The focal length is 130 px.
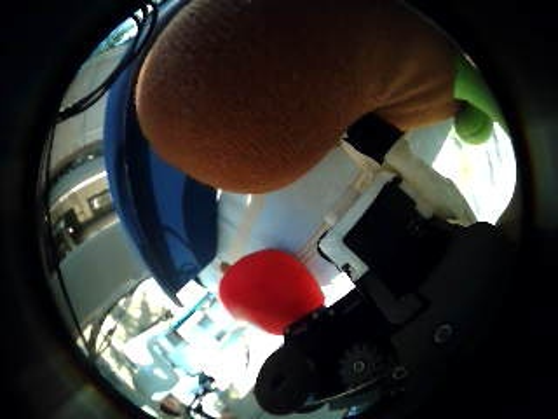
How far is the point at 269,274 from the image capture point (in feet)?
0.29

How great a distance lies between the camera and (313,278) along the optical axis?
0.10 meters

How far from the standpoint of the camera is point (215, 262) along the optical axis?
216mm

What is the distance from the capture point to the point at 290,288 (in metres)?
0.08
